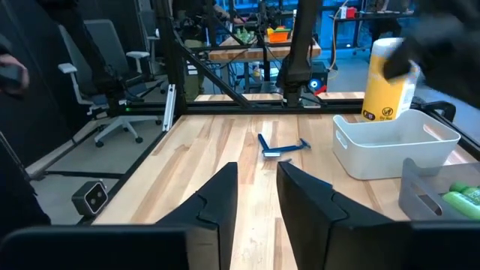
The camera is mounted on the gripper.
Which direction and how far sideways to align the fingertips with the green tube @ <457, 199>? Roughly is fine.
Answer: Right by 32 cm
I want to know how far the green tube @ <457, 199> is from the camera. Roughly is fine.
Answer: 37 cm
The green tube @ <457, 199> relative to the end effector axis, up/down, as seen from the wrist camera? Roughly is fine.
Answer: Down by 17 cm
